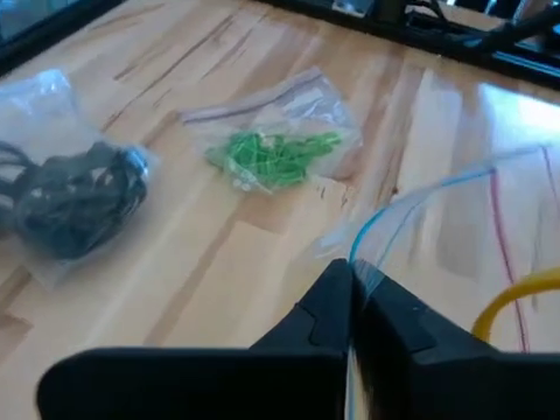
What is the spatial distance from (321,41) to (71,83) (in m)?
0.319

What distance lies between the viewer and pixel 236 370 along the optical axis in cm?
3.5

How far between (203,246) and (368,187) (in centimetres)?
16.7

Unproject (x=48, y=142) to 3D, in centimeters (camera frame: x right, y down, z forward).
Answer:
(-18.7, -5.4, 32.4)

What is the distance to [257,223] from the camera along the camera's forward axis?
33.8cm

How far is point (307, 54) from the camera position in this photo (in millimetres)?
510

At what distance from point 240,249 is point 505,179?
290 mm

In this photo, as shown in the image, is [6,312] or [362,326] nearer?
[362,326]

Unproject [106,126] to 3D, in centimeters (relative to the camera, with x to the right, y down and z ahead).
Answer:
(-17.7, -8.6, 40.4)

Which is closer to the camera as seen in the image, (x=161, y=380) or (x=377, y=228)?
(x=161, y=380)

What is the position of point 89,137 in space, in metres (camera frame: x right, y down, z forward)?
(-0.159, -0.061, 0.332)

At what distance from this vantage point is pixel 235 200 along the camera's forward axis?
0.354 m

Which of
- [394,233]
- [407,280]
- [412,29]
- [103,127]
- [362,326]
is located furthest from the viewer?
[412,29]

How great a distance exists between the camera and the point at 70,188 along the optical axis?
28.8 cm

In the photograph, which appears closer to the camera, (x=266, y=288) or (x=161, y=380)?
(x=161, y=380)

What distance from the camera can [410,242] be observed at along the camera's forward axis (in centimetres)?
33.3

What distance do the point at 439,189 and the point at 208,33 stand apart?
37.5 centimetres

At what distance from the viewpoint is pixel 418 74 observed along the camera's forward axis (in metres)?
0.497

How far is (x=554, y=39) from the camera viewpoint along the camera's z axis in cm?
53.0

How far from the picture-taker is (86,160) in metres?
0.310

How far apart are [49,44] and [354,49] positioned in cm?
38.7

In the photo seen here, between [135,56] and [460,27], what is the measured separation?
1.520 feet

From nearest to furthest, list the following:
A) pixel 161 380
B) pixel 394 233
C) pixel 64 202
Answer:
pixel 161 380
pixel 64 202
pixel 394 233
